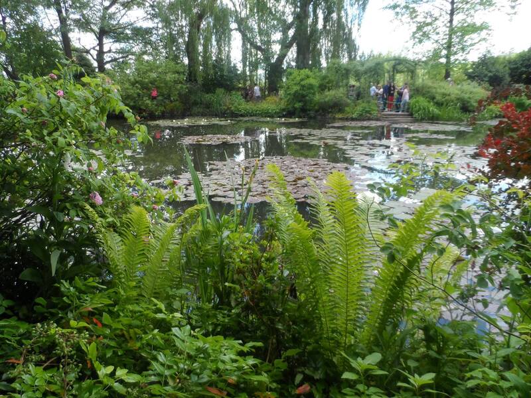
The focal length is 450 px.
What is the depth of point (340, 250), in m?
2.324
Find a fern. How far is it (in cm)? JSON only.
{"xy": [401, 268], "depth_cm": 229.7}
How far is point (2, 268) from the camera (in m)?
2.445
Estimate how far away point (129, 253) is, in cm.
243.9
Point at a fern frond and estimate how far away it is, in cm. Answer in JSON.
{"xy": [344, 255], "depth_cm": 230.6}
